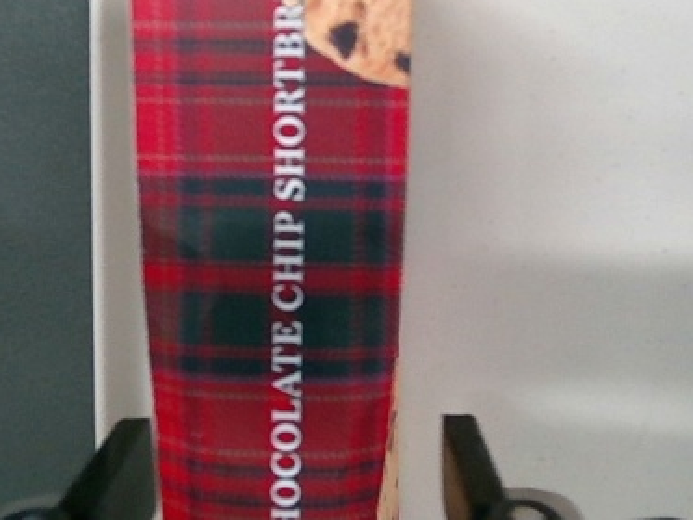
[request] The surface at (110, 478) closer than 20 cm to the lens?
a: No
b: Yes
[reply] b: Yes
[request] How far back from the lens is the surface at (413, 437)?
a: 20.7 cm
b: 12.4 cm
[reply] a: 20.7 cm
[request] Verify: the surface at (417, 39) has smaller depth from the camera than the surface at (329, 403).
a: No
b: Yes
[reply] a: No
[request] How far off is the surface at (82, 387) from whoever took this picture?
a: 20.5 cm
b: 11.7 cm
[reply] a: 20.5 cm
